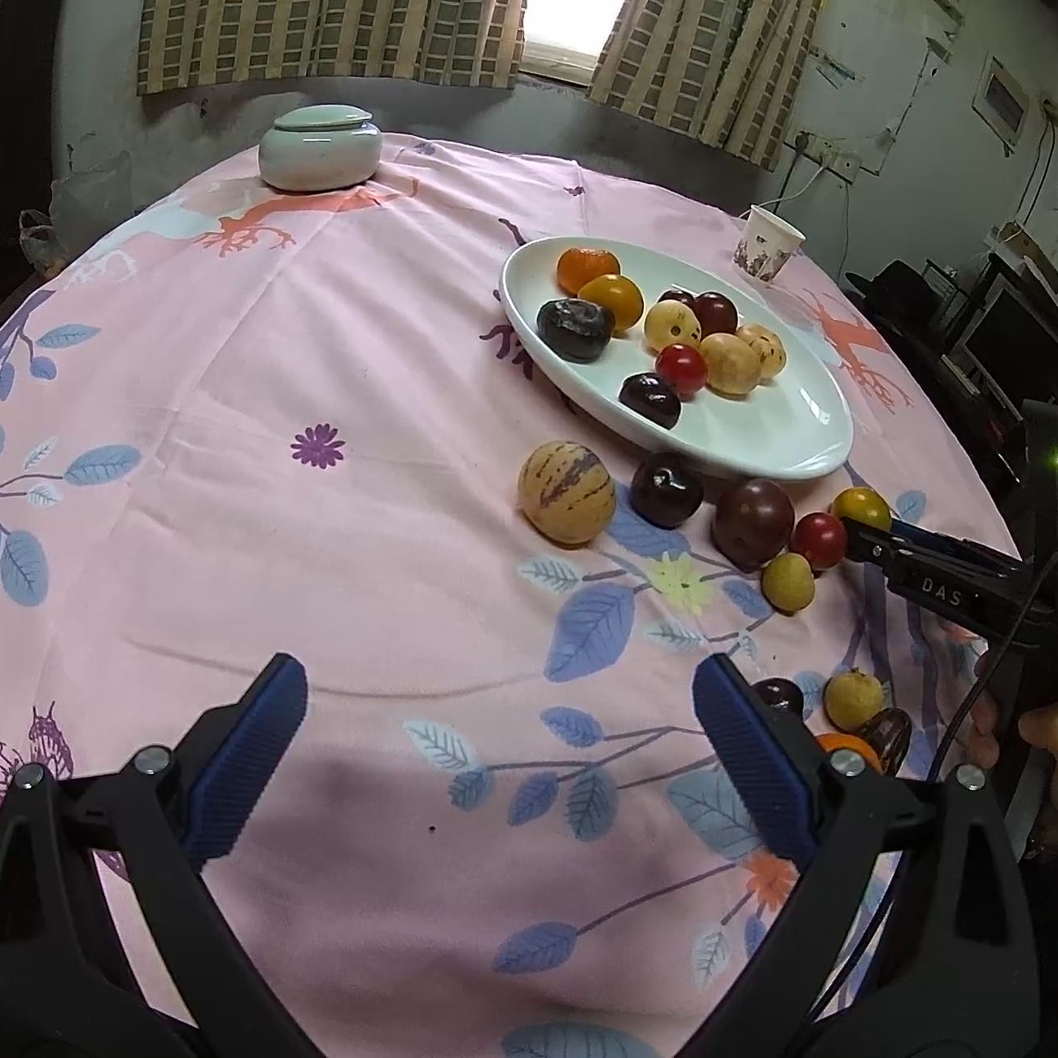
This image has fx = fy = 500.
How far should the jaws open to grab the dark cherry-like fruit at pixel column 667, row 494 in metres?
0.033
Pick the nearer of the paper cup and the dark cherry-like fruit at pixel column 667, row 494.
dark cherry-like fruit
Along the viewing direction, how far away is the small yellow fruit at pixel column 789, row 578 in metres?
0.199
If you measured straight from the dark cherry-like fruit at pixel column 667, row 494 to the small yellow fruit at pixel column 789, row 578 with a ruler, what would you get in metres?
0.070
